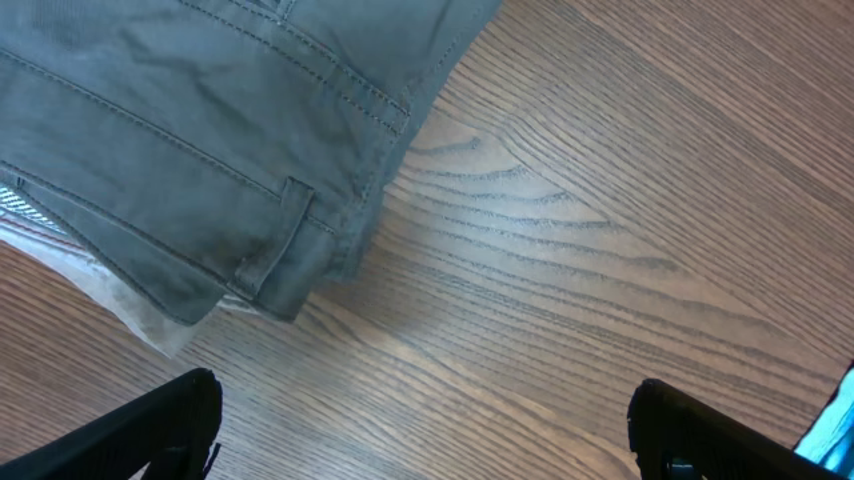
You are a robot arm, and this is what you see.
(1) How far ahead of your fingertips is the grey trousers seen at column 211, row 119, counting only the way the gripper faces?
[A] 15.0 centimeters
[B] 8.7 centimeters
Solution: B
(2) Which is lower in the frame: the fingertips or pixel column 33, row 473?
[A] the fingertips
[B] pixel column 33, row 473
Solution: B
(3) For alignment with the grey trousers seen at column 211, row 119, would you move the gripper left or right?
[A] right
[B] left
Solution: B
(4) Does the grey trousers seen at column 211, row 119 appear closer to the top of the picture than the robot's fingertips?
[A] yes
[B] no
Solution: A
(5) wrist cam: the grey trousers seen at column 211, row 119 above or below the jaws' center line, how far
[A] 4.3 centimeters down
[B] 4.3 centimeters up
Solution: B
